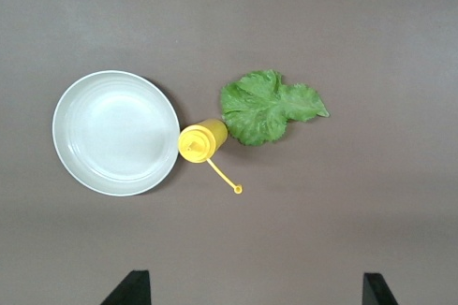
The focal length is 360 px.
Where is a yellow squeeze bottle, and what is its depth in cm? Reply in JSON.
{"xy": [202, 140], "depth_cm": 44.4}
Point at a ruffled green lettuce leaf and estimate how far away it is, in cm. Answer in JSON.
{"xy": [268, 108], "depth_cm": 57.5}
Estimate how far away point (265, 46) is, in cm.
57.2
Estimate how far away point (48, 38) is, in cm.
56.2
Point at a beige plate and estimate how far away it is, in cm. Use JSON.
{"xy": [116, 133], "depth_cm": 58.5}
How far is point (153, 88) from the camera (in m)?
0.556
